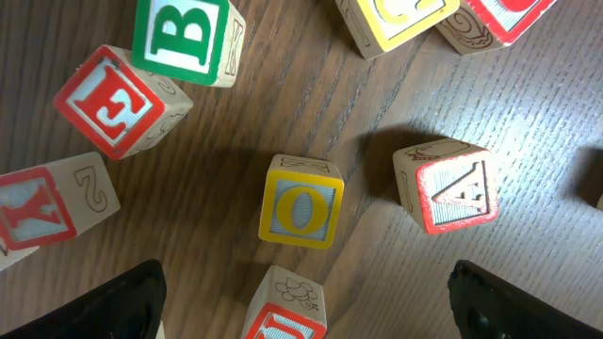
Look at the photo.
- If paper is unrolled rightward across the image from beyond both, which of the yellow cube at 386,22 or the block at 122,103 vanishes under it second?
- The yellow cube
- Ranking the objects by how close they appear to the image's bottom edge, closest first, does the yellow cube at 386,22 rank above the block at 122,103?
- No
